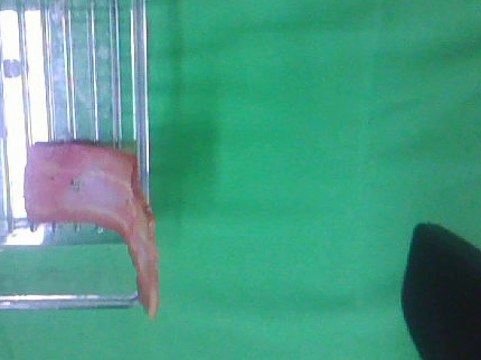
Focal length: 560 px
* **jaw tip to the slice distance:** 17 cm.
